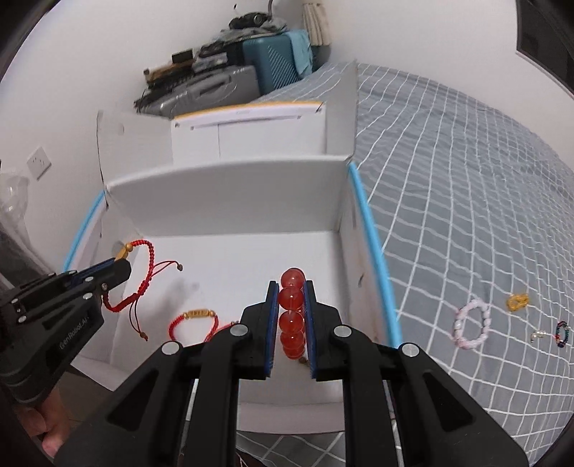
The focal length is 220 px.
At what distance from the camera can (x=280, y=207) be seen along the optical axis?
0.910 feet

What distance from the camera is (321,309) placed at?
0.305 ft

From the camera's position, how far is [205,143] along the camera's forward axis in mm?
428

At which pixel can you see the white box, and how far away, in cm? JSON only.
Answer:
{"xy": [222, 187], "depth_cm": 25.0}

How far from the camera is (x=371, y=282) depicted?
0.16 metres

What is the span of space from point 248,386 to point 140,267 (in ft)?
0.80

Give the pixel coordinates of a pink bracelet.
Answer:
[471, 325]

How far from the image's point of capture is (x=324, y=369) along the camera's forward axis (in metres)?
0.06

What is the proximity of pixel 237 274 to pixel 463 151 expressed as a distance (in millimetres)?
671

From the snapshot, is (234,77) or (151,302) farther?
(234,77)

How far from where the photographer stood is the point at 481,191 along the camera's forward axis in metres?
0.37

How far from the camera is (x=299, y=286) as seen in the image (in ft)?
0.40

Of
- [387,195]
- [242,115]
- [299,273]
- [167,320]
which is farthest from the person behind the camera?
[242,115]

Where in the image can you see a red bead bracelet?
(292,316)

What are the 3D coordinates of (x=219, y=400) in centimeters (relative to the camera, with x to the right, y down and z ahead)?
(-1.9, 4.2, 4.2)

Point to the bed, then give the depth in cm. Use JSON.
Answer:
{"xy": [466, 179], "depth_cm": 39.3}

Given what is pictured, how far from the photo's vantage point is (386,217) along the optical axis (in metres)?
0.32

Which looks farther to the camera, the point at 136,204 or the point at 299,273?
the point at 136,204

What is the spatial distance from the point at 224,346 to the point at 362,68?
1.17 metres

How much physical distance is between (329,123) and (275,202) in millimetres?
231

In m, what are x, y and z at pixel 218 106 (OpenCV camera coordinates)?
(-0.263, -0.452, 0.658)
